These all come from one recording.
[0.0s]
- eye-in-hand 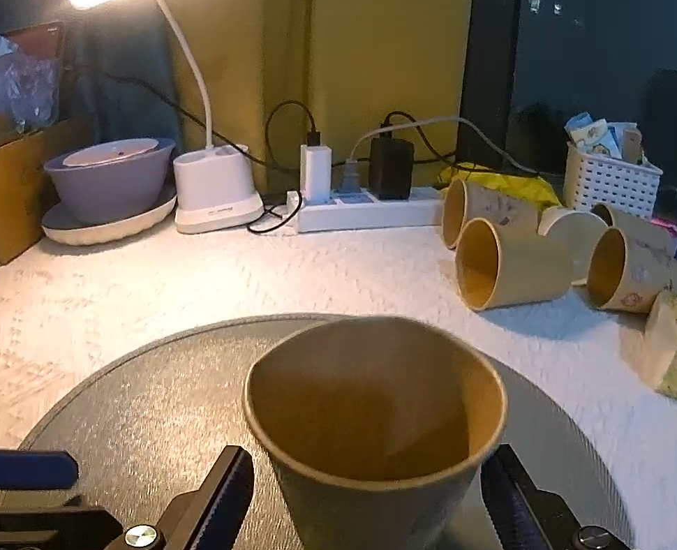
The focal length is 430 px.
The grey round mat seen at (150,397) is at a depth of 8.9 inches.
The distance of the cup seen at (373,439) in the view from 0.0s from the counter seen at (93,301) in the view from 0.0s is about 11.2 inches.
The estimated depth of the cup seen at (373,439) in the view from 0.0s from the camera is 5.9 inches.
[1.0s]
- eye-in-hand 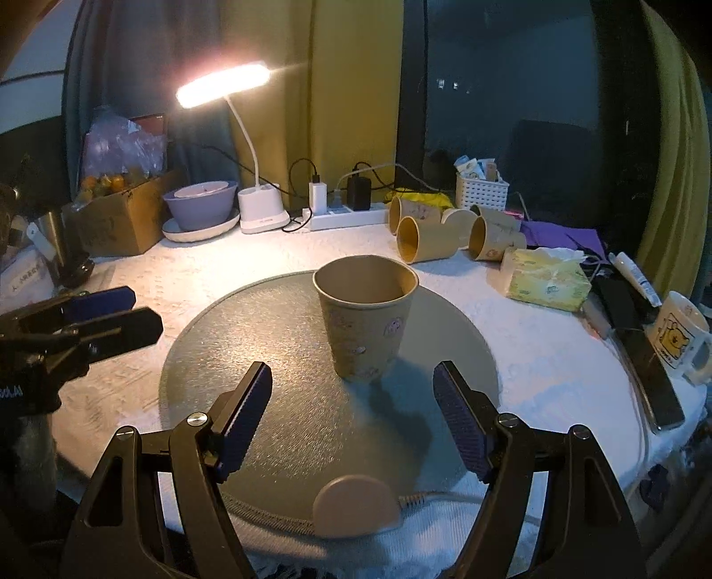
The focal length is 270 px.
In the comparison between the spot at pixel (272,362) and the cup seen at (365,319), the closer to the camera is the cup seen at (365,319).
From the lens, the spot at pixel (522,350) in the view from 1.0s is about 9.4 inches away.
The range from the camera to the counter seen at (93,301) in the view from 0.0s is 12.8 inches.
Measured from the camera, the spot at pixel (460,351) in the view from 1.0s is 9.5 inches away.
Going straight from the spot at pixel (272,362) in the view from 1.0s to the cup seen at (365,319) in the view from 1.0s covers 4.4 inches.
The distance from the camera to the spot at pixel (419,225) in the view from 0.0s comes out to 19.0 inches.
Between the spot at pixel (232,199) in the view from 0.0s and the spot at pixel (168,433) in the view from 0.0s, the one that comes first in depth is the spot at pixel (168,433) in the view from 0.0s.
